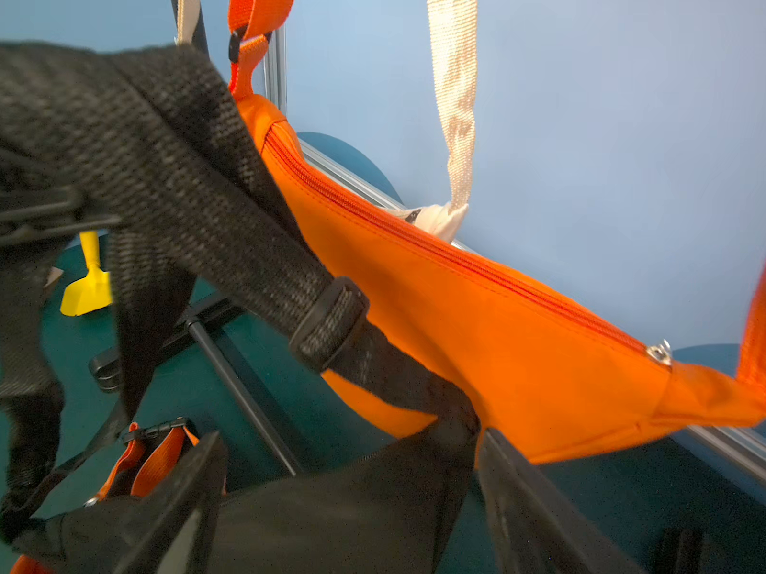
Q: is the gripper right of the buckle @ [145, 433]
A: yes
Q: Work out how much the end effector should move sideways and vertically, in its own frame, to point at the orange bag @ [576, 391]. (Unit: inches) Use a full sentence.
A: The sideways and vertical offset from the gripper's axis to the orange bag @ [576, 391] is 4.9 inches right and 1.8 inches down.
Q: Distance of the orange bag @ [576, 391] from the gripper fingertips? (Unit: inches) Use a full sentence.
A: Distance from the claw tips to the orange bag @ [576, 391] is estimated at 6.0 inches.
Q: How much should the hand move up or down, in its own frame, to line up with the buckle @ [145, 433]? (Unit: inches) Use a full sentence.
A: The gripper's vertical error to the buckle @ [145, 433], expressed in its own frame, is 8.1 inches down.
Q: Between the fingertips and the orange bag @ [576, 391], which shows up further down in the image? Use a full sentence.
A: In the image, the fingertips appear further down.
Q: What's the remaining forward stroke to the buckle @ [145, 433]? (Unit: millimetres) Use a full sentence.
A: The forward offset of the buckle @ [145, 433] from the gripper's fingertips along the gripper's axis is 173 millimetres.
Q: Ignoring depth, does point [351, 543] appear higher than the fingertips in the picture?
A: No.
